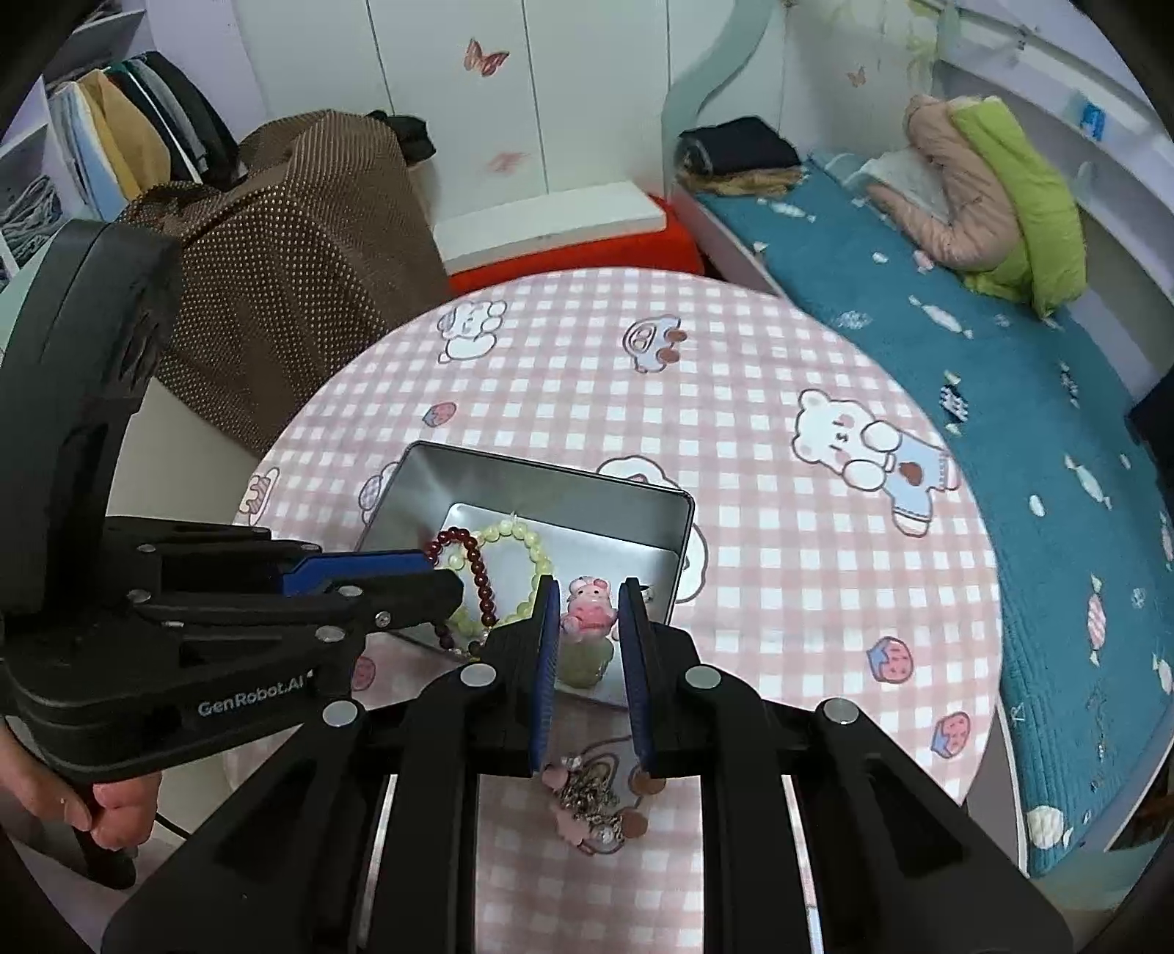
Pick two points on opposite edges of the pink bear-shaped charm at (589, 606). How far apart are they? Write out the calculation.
Real size ~ 2.0 cm
Edge pixels: (589, 578), (589, 639)
Size in pixels = 639 - 578 = 61 px
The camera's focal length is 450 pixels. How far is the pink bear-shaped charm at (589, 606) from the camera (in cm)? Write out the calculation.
Distance = focal length * real size / size in pixels = 450 * 2.0 / 61 = 14.8 cm
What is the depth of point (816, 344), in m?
0.32
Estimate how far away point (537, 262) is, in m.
1.06
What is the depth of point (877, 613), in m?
0.21
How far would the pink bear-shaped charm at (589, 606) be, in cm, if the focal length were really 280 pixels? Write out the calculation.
Distance = focal length * real size / size in pixels = 280 * 2.0 / 61 = 9.2 cm
